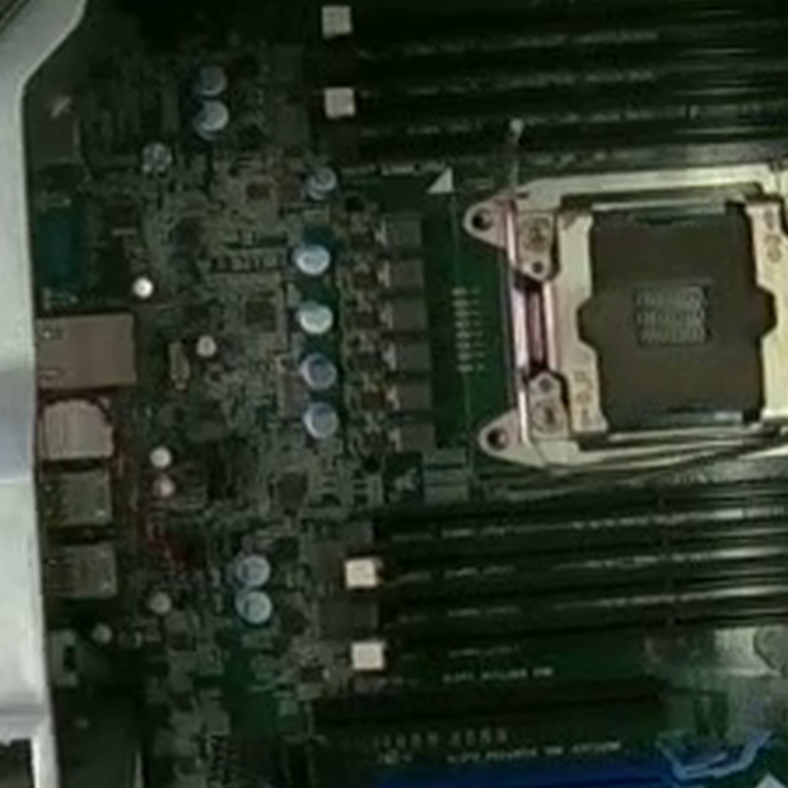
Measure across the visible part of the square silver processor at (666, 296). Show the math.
Actual span: about 7.3 cm
Endpoints: (657, 174), (678, 457)
Apparent span = sqrt((678 - 657)^2 + (457 - 174)^2) = 284 px
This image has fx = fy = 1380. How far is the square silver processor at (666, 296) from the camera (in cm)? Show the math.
Depth = focal length * actual span / apparent span = 1380 * 7.3 / 284 = 35.5 cm
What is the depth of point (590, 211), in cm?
35.1
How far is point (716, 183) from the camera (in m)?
0.355
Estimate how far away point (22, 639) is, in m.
0.204
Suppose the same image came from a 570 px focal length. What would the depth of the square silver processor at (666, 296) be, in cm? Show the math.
Depth = focal length * actual span / apparent span = 570 * 7.3 / 284 = 14.7 cm
